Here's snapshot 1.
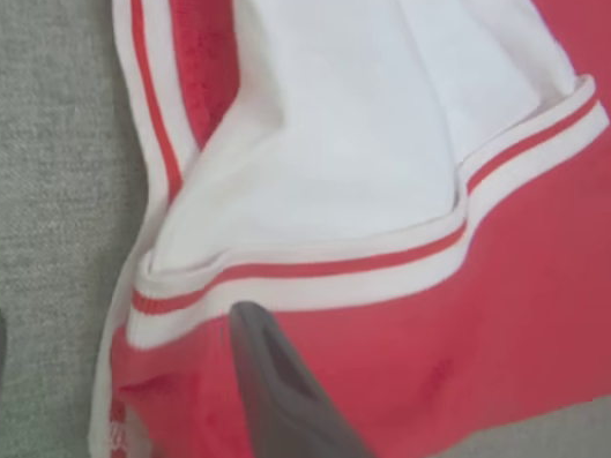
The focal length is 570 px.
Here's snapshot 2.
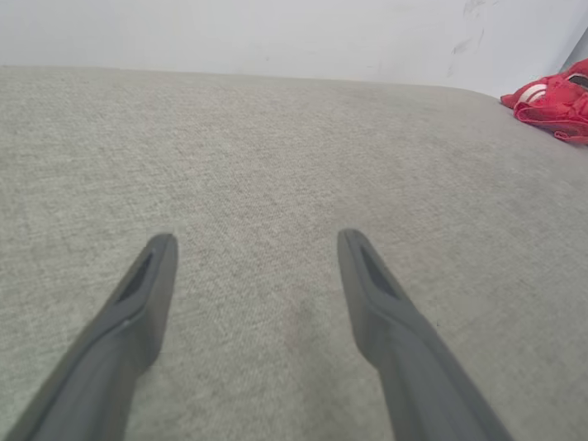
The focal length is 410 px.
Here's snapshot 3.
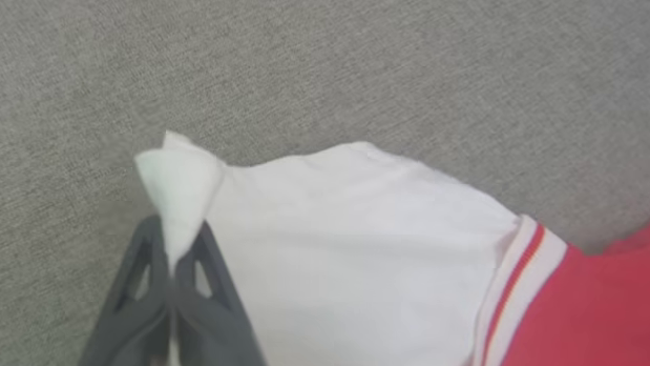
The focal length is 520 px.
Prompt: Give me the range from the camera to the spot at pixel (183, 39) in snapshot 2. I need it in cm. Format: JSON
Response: {"value_cm": 46.2}

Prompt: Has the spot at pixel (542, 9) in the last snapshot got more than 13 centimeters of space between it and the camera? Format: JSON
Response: {"value": true}

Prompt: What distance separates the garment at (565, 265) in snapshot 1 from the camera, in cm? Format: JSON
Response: {"value_cm": 20.9}

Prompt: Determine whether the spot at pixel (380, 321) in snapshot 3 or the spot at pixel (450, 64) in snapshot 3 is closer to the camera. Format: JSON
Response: {"value": "spot at pixel (380, 321) in snapshot 3"}

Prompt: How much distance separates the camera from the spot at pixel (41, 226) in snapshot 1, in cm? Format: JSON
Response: {"value_cm": 11.0}

